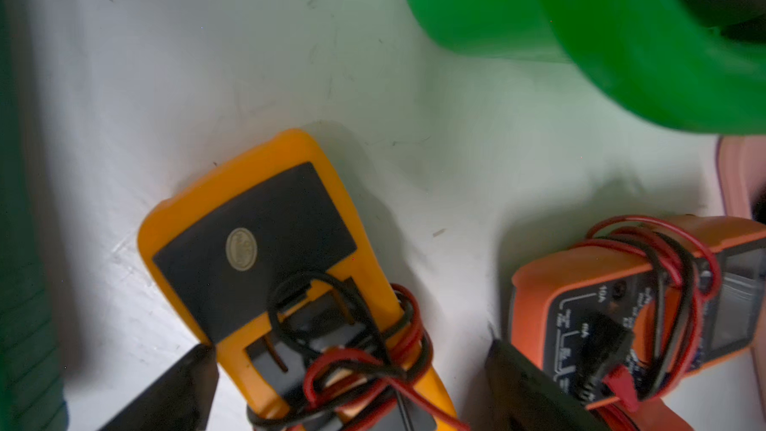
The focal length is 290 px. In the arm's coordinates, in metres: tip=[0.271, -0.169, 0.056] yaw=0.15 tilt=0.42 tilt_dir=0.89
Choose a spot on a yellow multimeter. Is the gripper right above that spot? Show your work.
Yellow multimeter: pixel (258, 243)
Going straight down, the gripper lands at: (353, 353)
Offset right in the picture ≈ -0.027 m
Offset up in the picture ≈ 0.035 m
Picture right, in the arm's axes = (cos(yaw), sin(yaw)) = (cos(0.15), sin(0.15)) = (0.989, 0.149)
Picture up, in the arm's axes = (-sin(yaw), cos(yaw)) = (-0.149, 0.989)
Move = offset right × picture right + offset up × picture up = -0.027 × (0.989, 0.149) + 0.035 × (-0.149, 0.989) = (-0.032, 0.031) m
Goal = tip + move = (0.271, -0.169) + (-0.032, 0.031) = (0.239, -0.138) m
Length of the move = √((-0.032)² + 0.031²) = 0.045 m
Lined up (within 0.02 m)? 0.045 ≥ 0.02, so no
